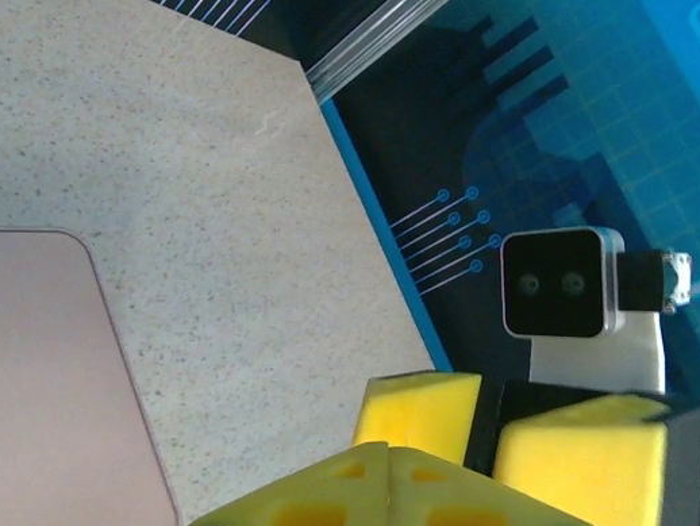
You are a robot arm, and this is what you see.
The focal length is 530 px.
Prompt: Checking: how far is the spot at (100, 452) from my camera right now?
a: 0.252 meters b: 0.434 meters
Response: a

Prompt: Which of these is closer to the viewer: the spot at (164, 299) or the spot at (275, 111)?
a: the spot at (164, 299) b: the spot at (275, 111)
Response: a

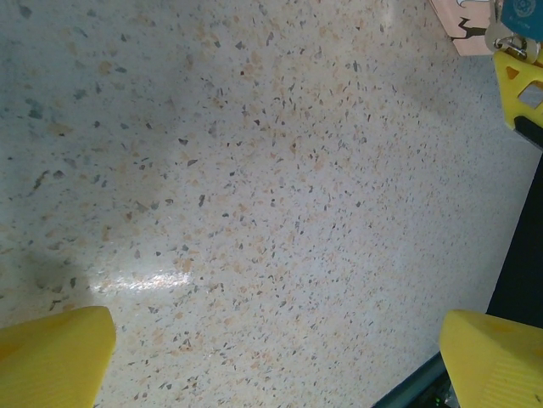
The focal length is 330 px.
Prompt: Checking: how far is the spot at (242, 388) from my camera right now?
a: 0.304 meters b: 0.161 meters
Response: b

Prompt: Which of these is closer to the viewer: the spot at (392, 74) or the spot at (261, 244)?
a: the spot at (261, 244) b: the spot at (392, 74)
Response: a

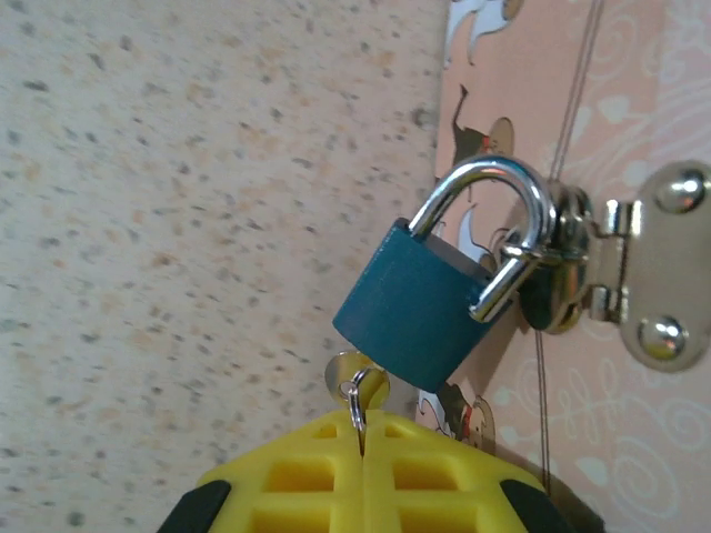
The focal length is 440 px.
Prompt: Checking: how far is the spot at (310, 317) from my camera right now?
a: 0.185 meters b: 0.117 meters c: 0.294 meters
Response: b

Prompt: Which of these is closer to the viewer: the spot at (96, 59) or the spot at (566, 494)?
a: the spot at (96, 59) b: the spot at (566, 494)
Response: b

